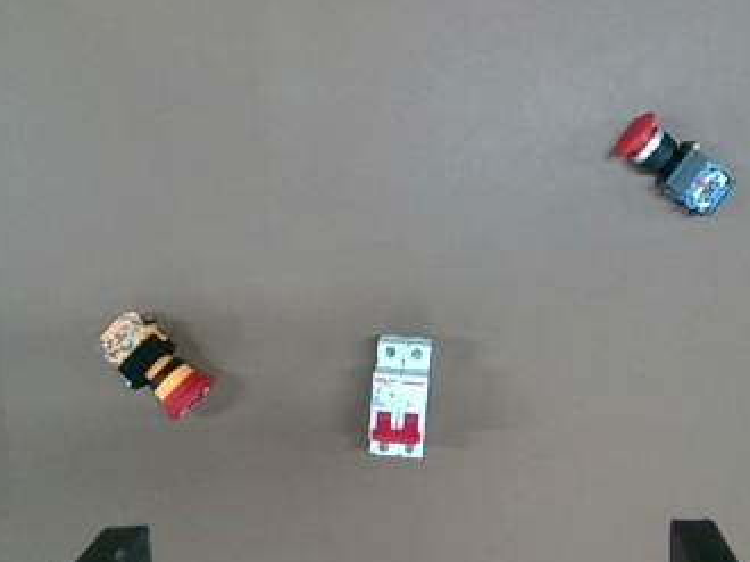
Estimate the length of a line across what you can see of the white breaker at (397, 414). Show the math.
Actual span ~ 7.8 cm
Endpoints: (394, 457), (404, 337)
Span in the image = sqrt((404 - 394)**2 + (457 - 337)**2) = 120 px
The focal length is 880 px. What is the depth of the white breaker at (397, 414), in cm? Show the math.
Depth = focal length * actual span / span in the image = 880 * 7.8 / 120 = 57.2 cm
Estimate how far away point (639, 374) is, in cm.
63.3
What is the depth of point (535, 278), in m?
0.63
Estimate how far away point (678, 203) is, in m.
0.63
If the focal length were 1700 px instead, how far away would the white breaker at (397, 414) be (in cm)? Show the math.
Depth = focal length * actual span / span in the image = 1700 * 7.8 / 120 = 110.5 cm
